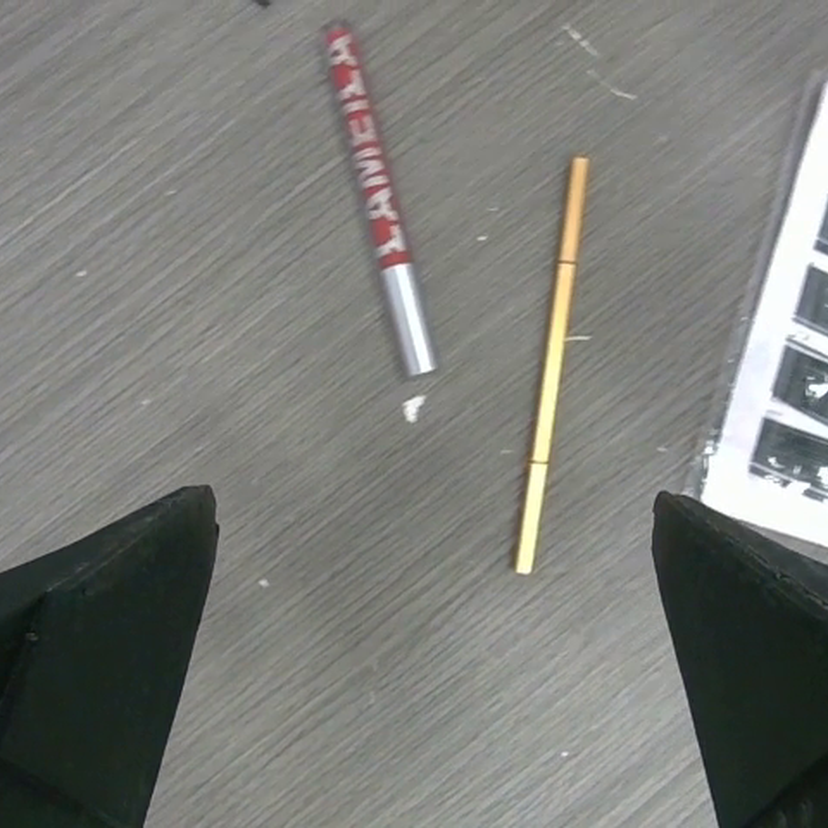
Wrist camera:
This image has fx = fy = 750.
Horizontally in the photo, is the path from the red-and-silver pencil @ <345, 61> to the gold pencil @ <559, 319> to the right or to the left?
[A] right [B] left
A
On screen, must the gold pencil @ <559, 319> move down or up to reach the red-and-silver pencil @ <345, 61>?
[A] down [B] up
B
